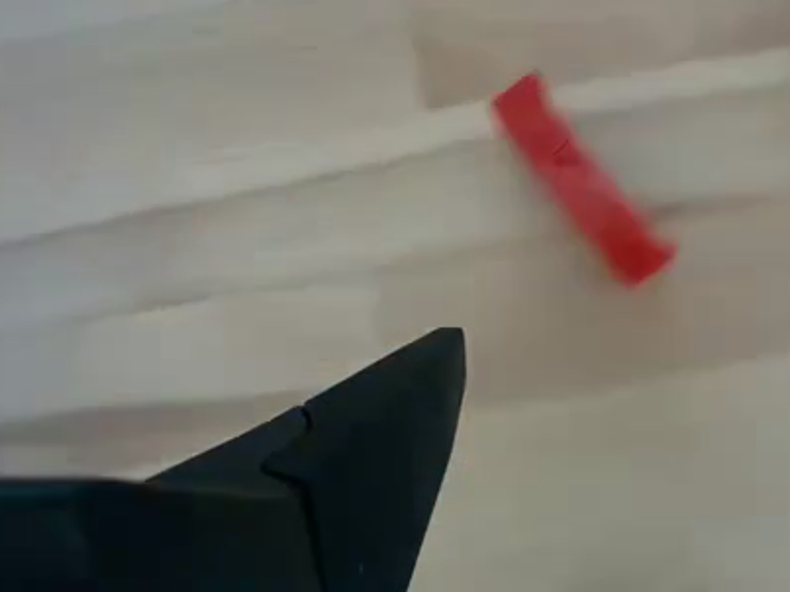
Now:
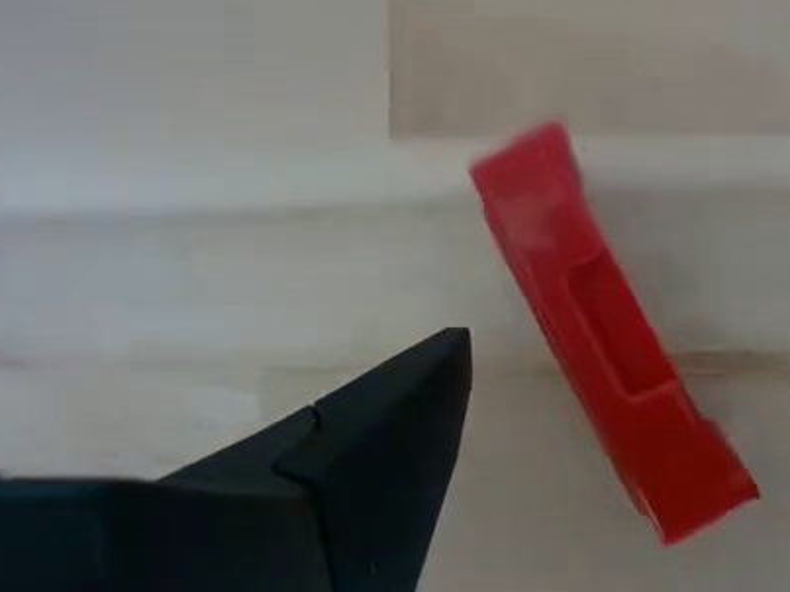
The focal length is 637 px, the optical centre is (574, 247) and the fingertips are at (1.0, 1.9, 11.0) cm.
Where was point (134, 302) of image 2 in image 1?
[273, 242]
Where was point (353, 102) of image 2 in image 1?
[396, 87]
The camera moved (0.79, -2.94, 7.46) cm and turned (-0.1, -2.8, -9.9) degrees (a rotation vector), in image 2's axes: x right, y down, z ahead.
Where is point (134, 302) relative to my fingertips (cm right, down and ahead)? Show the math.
Match in image 1: (273, 242)
Lens distortion: small
With the camera's turn undone = (273, 242) rotated by (0.1, 2.8, 9.9) degrees = (315, 193)
Shift in x = 315 - 134 = 181 px
Pixels from centre = 315 - 574 = -259 px
Depth = (focal length · move right - pixels from centre · move ahead) / shift = (637 · 0.79 - (-259) · 7.46) / 181 = (503.23 - (-1932.14)) / 181 = 2435.37 / 181 = 13.5 cm
Right of the camera ≈ -9.5 cm
Down from the camera ≈ 1.2 cm
From the fingertips = (right, down, depth) - fingertips = (-9.5, 1.2, 13.5) - (1.0, 1.9, 11.0) = (-10.5, -0.7, 2.5) cm
Between the fingers? no
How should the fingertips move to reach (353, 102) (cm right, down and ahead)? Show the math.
Match in image 1: (396, 87)
Lens distortion: small
With the camera's turn undone = (396, 87) rotated by (0.1, 2.8, 9.9) degrees = (459, 62)
Shift in x = 459 - 353 = 106 px
Pixels from centre = 459 - 574 = -115 px
Depth = (focal length · move right - pixels from centre · move ahead) / shift = (637 · 0.79 - (-115) · 7.46) / 106 = (503.23 - (-857.9)) / 106 = 1361.13 / 106 = 12.8 cm
Right of the camera = (x - centre x) · depth / focal length = (353 - 574) · 12.8 / 637 = -4.4 cm
Down from the camera = (y - centre y) · depth / focal length = (102 - 247) · 12.8 / 637 = -2.9 cm
From the fingertips = (right, down, depth) - fingertips = (-4.4, -2.9, 12.8) - (1.0, 1.9, 11.0) = (-5.4, -4.8, 1.8) cm
Between the fingers? no
